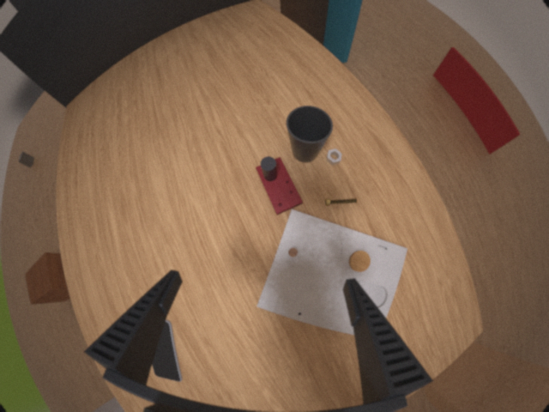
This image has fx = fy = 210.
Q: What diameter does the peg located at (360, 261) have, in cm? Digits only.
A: 3.4
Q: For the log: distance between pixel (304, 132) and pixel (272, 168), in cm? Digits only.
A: 11.1
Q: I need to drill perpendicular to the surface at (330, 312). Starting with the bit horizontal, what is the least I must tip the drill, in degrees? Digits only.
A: 90
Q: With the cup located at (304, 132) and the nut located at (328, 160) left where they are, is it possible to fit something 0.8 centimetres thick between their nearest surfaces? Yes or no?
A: Yes.
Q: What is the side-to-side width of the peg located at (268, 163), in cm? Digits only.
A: 2.4
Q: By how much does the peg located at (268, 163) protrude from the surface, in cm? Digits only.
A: 4.9
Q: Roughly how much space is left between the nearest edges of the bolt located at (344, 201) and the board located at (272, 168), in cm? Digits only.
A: 4.0
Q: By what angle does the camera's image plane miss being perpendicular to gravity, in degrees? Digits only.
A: 13
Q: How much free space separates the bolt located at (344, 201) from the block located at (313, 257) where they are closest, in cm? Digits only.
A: 2.8
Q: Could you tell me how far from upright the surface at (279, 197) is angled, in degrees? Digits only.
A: 90
